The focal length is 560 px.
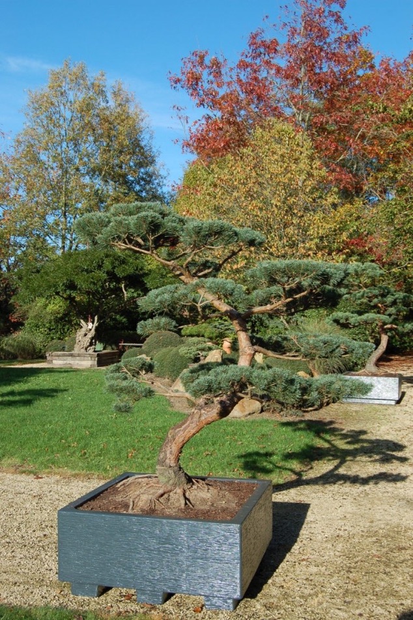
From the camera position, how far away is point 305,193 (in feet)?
41.3

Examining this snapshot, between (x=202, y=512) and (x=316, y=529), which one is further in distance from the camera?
(x=316, y=529)

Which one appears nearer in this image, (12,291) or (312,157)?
(312,157)

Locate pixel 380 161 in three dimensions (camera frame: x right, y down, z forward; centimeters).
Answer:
(507, -435, 1648)

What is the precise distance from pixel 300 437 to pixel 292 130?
824 centimetres

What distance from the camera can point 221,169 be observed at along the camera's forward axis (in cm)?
1488

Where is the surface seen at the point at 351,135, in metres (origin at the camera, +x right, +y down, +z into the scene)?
(4.50, -5.43, 17.55)

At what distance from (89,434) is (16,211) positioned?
57.3 ft

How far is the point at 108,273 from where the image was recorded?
15.7 m

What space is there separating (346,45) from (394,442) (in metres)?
15.2

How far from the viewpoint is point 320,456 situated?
6543 millimetres

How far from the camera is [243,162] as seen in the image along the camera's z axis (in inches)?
510

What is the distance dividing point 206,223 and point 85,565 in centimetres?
223

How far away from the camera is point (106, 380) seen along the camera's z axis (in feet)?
13.9

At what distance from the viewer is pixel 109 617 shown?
2.95 m

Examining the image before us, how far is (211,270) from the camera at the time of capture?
456 centimetres

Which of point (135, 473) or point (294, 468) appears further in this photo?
point (294, 468)

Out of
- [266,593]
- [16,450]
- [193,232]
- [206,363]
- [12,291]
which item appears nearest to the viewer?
[266,593]

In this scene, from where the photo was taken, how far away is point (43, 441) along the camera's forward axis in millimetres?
6754

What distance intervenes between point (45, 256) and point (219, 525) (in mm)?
21961

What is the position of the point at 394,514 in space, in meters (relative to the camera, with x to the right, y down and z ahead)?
(1.54, 1.68, 4.64)

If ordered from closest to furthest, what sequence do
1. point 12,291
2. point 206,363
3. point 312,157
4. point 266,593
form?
1. point 266,593
2. point 206,363
3. point 312,157
4. point 12,291

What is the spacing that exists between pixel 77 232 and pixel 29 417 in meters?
4.56
